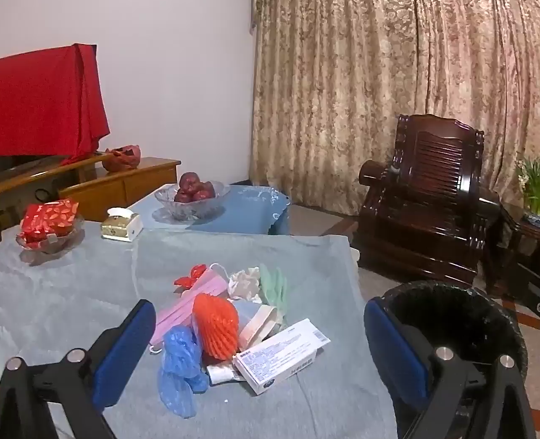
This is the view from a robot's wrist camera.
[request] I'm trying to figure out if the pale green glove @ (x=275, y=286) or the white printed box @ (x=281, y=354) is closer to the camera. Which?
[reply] the white printed box
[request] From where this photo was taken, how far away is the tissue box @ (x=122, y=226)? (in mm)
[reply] Its depth is about 664 millimetres.
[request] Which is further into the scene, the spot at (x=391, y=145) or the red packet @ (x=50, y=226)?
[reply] The spot at (x=391, y=145) lies farther out.
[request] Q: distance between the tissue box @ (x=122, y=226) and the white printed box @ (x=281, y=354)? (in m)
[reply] They're about 0.592 metres apart.
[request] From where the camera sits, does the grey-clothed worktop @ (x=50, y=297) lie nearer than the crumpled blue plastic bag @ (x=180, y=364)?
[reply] no
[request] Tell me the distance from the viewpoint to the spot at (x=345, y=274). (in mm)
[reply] Looks like 508 millimetres.
